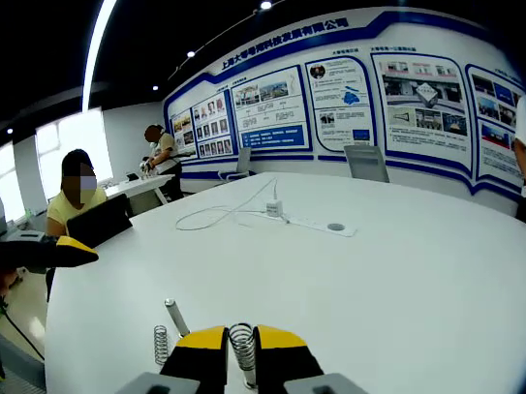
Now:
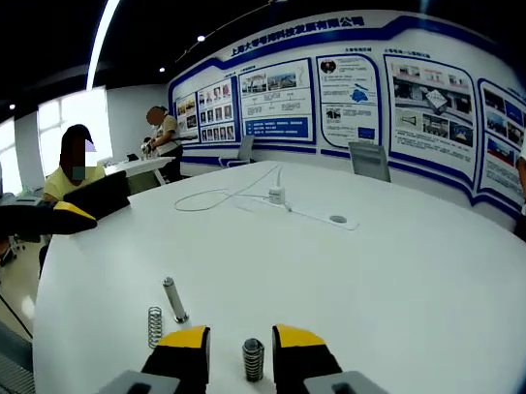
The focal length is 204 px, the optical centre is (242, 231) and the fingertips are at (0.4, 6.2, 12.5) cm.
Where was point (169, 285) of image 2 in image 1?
[171, 305]
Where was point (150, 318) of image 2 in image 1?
[156, 336]
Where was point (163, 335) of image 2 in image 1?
[168, 352]
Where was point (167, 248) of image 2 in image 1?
[169, 269]
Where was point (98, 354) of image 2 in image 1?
[108, 373]
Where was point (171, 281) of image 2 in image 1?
[173, 301]
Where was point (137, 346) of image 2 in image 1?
[144, 363]
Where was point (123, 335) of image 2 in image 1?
[131, 354]
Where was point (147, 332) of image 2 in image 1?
[154, 349]
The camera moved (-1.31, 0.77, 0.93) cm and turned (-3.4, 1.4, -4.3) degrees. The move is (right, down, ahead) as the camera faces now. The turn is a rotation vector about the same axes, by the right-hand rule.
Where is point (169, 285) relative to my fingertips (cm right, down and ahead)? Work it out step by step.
In image 1: (171, 305)
Lens distortion: small
With the camera's turn undone = (171, 305) rotated by (3.4, -1.4, 4.3) degrees = (162, 287)
Shift in x = 162 - 169 = -7 px, too small to triangulate
Depth: about 18.1 cm
Right of the camera: about -7.0 cm
Down from the camera: about 5.2 cm
Offset = (right, down, depth) - fingertips = (-7.0, 5.2, 18.1) - (0.4, 6.2, 12.5) = (-7.4, -1.0, 5.6) cm
Between the fingers? no
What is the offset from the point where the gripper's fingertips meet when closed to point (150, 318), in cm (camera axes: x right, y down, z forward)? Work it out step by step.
In image 1: (156, 336)
Lens distortion: too large to triangulate
Depth: about 20.0 cm
Right of the camera: about -10.4 cm
Down from the camera: about 9.9 cm
Offset = (right, down, depth) - fingertips = (-10.4, 9.9, 20.0) - (0.4, 6.2, 12.5) = (-10.8, 3.7, 7.5) cm
Between the fingers? no
